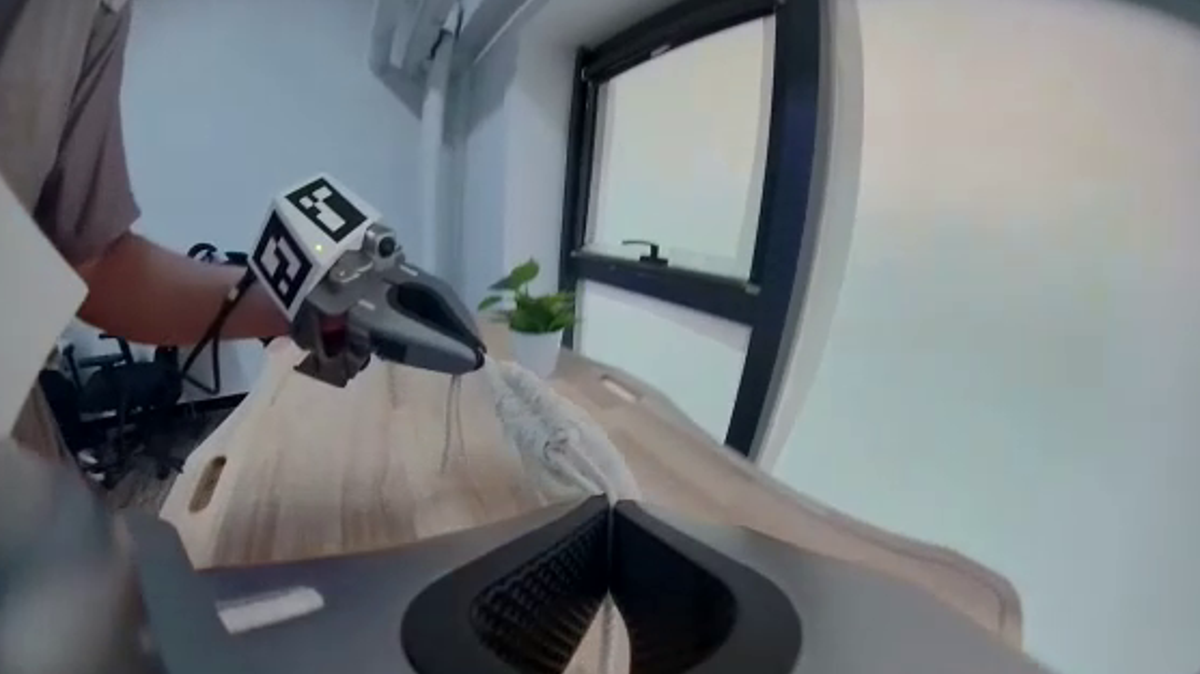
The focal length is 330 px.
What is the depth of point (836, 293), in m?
0.649
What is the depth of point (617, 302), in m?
1.182
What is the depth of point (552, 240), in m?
1.270
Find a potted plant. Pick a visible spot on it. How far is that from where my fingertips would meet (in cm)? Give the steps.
Where the fingertips would meet: pixel (601, 500), depth ≈ 10.7 cm
Potted plant: pixel (535, 319), depth ≈ 58.1 cm
Forward = object depth - fingertip depth = 58.1 - 10.7 = 47.4 cm
Right of the fingertips ≈ -15.1 cm
Down from the fingertips ≈ -10.3 cm
Distance = sqrt(forward^2 + right^2 + down^2) = sqrt(47.4^2 + (-15.1)^2 + (-10.3)^2) = 50.8 cm
